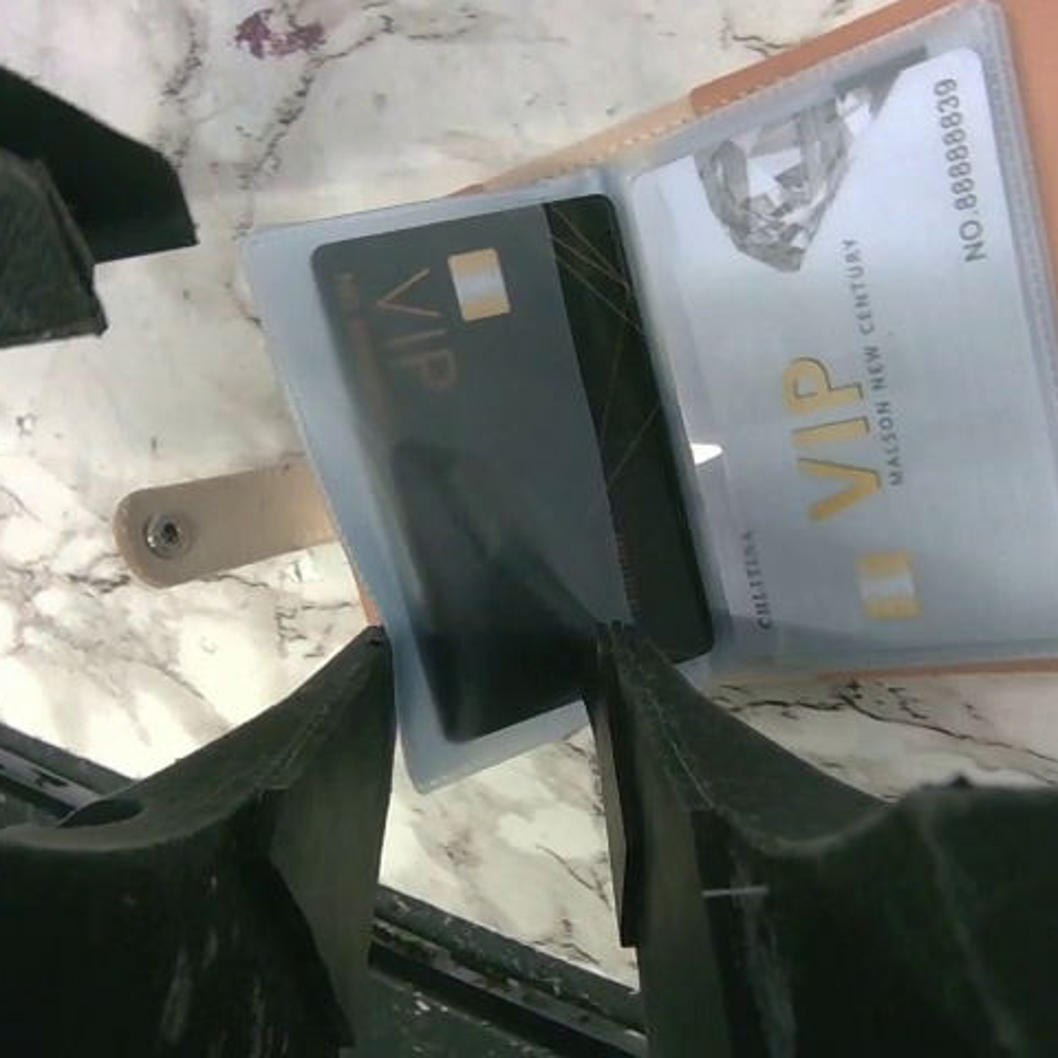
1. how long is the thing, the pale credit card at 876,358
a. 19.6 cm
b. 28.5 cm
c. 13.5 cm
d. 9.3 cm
d.
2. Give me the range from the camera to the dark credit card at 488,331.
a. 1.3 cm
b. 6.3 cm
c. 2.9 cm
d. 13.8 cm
d.
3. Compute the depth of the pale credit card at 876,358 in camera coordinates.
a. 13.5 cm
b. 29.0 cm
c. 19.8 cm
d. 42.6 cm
a.
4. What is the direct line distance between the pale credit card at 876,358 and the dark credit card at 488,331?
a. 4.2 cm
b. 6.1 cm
b.
